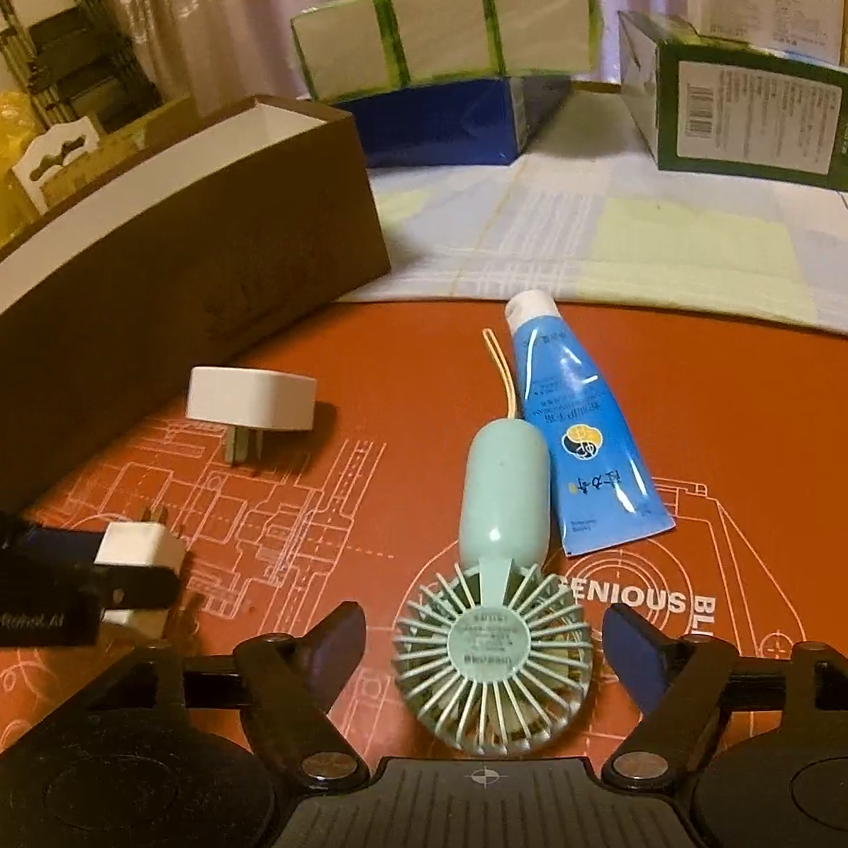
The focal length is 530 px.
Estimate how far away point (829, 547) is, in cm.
18.9
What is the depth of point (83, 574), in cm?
14.4
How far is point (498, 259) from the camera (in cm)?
32.2
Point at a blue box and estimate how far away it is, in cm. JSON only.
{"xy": [483, 121], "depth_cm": 38.2}
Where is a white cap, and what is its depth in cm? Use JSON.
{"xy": [530, 303], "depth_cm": 25.7}
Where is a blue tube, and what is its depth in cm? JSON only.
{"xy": [605, 495], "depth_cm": 21.3}
